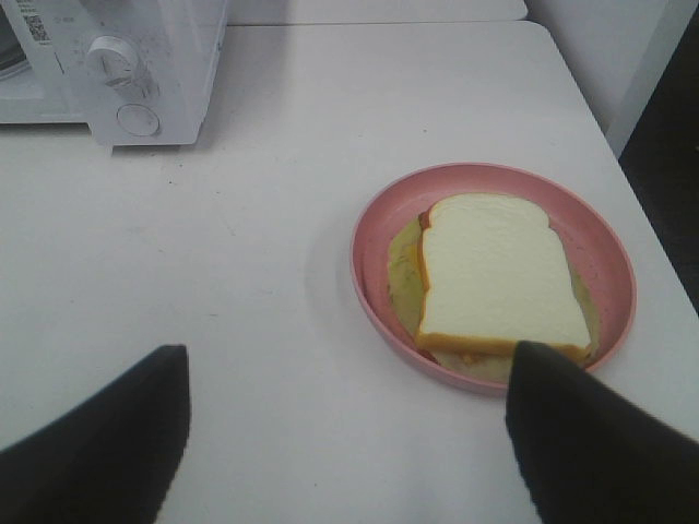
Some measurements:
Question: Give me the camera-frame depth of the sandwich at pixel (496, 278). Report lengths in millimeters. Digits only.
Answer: 370

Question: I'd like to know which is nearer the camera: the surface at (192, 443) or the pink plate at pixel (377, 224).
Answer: surface at (192, 443)

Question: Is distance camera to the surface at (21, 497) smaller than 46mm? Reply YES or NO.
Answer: NO

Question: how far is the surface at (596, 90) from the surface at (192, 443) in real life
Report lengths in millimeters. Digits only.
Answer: 524

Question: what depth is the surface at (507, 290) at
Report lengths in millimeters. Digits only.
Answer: 364

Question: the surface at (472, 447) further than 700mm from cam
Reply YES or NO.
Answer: NO

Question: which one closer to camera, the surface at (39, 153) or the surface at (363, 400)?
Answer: surface at (363, 400)

